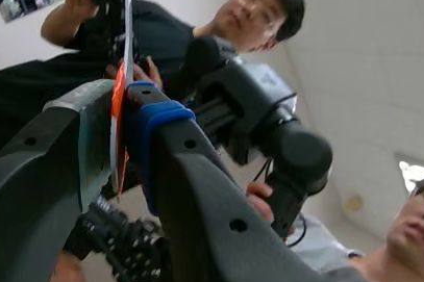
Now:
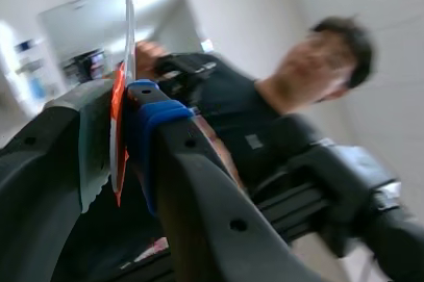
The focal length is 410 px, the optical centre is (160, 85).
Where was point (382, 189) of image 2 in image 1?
[284, 103]
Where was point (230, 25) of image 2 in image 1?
out of view
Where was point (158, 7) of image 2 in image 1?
out of view
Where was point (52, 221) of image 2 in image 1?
on the gripper
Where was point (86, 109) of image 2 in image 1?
on the gripper
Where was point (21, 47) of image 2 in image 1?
out of view
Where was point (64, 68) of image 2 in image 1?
out of view
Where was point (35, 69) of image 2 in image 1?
out of view
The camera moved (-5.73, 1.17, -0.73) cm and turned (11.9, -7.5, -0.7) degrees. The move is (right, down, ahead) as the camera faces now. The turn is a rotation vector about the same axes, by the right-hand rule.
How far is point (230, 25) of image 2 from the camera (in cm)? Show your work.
In image 1: out of view, so can't triangulate
Estimated depth ≈ 246.1 cm
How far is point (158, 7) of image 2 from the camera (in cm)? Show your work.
In image 1: out of view, so can't triangulate
Estimated depth ≈ 251.9 cm
